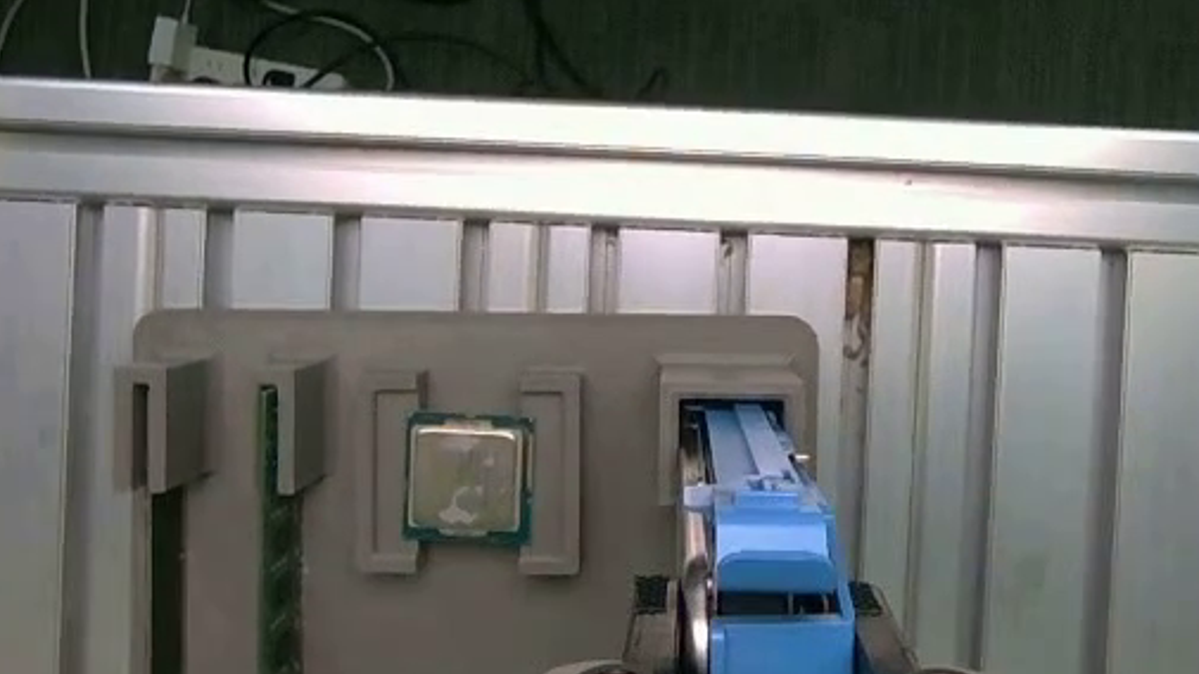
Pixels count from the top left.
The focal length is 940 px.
Operator: I need the width of the processor chip near (464, 478).
A) 6.4 cm B) 3.6 cm C) 2.1 cm D) 1.2 cm
Robot: B
Operator: The disk near (765, 606) or the grey parts holder near (582, 345): which one is farther away from the camera?
A) the disk B) the grey parts holder
Robot: B
Operator: Q: distance between the disk near (765, 606) and the processor chip near (464, 478)?
A) 3.2 cm B) 7.0 cm C) 33.4 cm D) 15.3 cm
Robot: D
